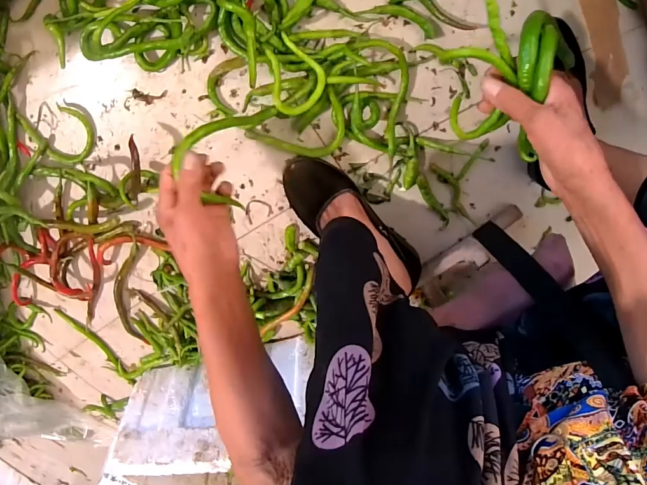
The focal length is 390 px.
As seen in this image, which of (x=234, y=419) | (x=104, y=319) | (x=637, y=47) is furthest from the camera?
(x=104, y=319)

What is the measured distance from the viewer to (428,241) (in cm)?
54.9

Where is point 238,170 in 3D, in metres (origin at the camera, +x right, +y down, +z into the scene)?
(-0.112, -0.094, 0.500)

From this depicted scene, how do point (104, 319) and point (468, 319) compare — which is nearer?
point (468, 319)

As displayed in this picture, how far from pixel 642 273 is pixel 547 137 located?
0.432 ft

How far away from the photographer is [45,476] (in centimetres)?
131.2

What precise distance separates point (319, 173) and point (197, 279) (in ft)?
0.700

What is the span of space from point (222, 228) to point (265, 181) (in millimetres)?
161

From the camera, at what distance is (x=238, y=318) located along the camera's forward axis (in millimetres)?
364

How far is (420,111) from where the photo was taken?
0.457 m

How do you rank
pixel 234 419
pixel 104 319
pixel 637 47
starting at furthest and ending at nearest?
pixel 104 319 > pixel 637 47 > pixel 234 419

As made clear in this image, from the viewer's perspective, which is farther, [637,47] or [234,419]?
[637,47]

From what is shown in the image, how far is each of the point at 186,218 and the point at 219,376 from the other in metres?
0.152

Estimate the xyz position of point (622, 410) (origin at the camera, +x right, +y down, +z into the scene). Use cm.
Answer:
(21.2, 12.0, 19.9)

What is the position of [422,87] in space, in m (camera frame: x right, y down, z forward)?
(0.120, -0.190, 0.441)

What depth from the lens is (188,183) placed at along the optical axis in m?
0.339

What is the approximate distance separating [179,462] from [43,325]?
0.429 m

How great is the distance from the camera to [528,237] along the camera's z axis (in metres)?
0.538

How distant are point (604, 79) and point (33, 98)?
2.638 ft

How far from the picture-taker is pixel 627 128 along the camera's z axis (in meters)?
0.444

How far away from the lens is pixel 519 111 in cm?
25.7

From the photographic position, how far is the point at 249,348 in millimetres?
363
